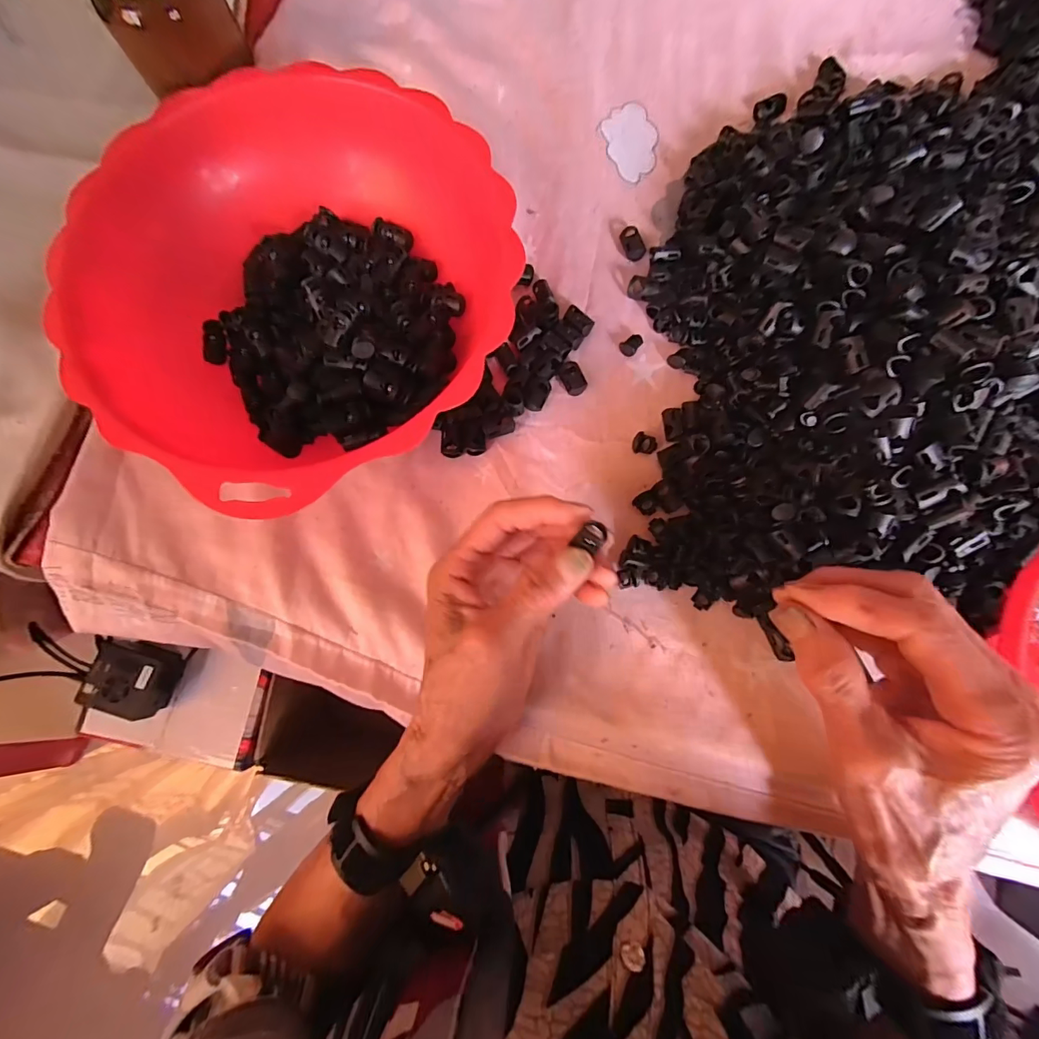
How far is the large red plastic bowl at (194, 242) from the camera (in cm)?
27.1
